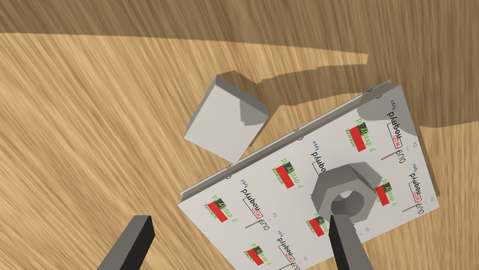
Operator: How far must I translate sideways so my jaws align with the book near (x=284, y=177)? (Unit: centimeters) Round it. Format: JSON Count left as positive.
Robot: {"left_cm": -2}
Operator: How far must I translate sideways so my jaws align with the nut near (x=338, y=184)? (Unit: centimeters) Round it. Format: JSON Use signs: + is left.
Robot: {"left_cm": -6}
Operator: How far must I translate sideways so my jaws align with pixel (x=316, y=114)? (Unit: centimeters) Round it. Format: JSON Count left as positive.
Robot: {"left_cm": -5}
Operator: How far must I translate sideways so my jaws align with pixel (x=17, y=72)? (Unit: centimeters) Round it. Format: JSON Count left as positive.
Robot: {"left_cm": 14}
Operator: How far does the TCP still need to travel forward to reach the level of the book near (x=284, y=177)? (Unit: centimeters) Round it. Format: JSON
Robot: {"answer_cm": 10}
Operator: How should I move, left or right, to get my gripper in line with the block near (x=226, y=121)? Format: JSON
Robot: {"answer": "left"}
